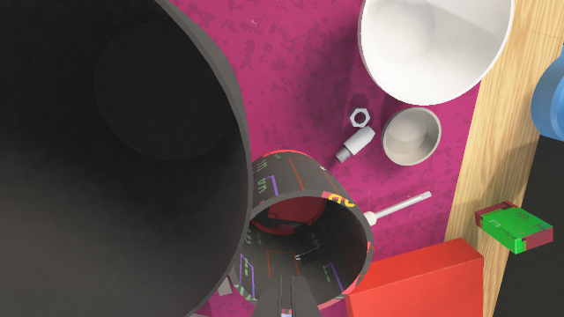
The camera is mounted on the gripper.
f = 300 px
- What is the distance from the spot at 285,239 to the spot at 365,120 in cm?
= 13.2
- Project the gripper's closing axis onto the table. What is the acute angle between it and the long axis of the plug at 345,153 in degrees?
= 42
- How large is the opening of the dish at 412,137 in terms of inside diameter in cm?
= 4.8
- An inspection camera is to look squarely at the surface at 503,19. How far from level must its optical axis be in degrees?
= 7
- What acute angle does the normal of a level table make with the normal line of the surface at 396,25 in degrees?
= 0
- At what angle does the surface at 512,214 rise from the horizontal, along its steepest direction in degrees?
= 90
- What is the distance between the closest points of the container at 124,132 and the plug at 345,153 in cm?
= 9.3
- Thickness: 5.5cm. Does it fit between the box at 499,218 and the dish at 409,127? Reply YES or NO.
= YES.
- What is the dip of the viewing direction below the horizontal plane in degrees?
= 69
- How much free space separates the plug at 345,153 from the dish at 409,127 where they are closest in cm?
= 0.6
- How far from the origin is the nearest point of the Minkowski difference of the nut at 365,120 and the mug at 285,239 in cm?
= 4.3
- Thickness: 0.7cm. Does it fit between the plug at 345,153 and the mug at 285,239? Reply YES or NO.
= YES.
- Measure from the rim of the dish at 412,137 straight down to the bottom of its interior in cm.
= 1.3
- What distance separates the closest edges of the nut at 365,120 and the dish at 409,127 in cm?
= 1.5
